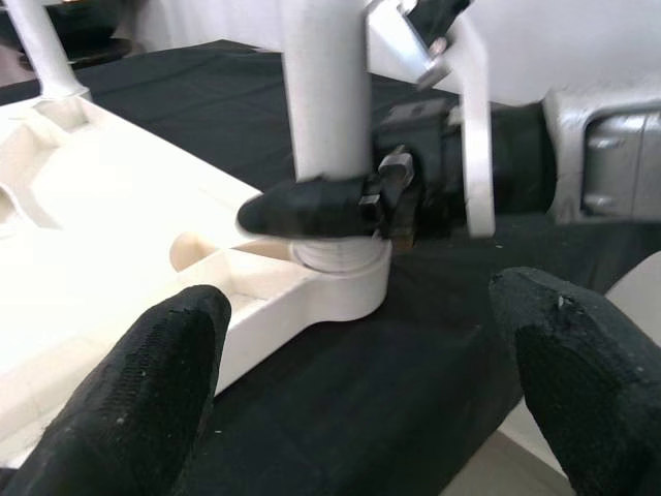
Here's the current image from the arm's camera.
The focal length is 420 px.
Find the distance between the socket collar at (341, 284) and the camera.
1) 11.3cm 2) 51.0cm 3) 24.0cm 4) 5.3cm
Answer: 3) 24.0cm
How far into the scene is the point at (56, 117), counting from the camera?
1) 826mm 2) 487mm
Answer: 2) 487mm
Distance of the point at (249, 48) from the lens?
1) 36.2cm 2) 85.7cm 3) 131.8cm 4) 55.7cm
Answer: 2) 85.7cm
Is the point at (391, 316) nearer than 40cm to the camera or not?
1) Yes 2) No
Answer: 1) Yes
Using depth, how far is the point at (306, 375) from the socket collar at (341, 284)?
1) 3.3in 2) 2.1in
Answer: 2) 2.1in
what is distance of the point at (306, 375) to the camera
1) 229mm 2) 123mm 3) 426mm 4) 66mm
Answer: 1) 229mm
